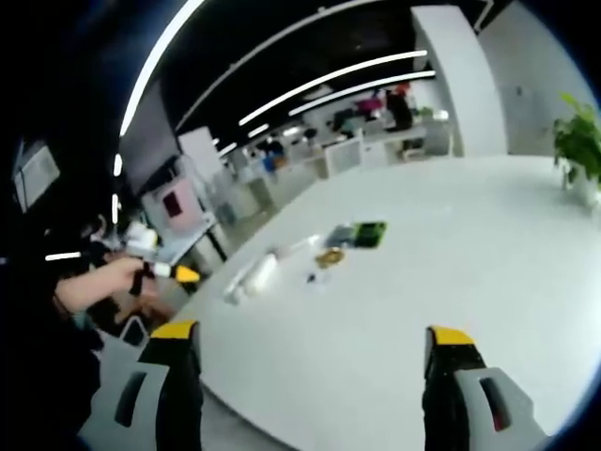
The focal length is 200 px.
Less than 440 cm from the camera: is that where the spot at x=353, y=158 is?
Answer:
yes
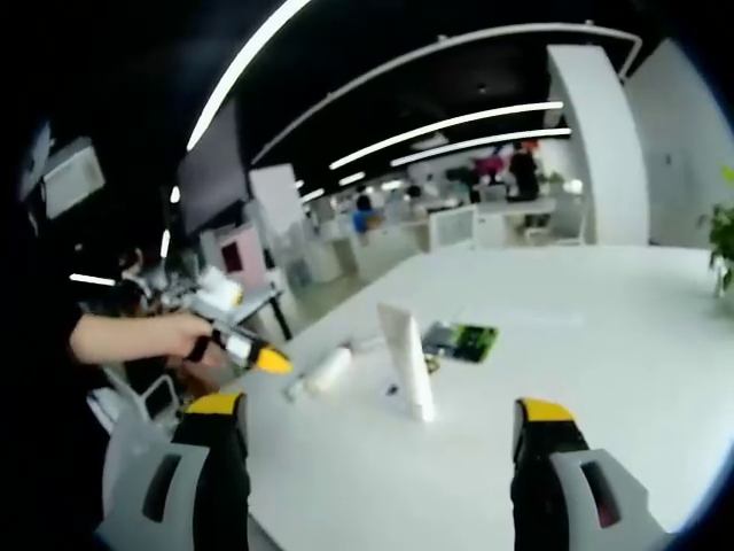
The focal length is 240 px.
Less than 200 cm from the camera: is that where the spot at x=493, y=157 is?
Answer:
no
